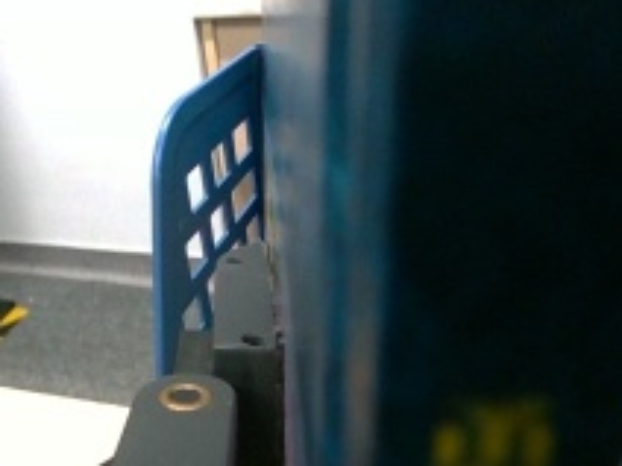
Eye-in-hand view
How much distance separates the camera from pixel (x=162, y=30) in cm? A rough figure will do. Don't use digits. one hundred thirty-five centimetres
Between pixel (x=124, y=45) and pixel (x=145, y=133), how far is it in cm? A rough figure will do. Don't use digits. twenty-one centimetres
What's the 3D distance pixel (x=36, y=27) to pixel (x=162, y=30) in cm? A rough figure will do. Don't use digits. thirty-one centimetres
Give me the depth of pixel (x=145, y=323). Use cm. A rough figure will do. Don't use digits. one hundred fifty-one centimetres
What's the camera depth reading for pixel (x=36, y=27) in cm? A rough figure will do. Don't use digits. one hundred forty centimetres
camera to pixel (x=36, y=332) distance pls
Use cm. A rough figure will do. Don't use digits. one hundred fifty centimetres
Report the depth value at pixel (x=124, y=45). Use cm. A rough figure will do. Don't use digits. one hundred thirty-nine centimetres
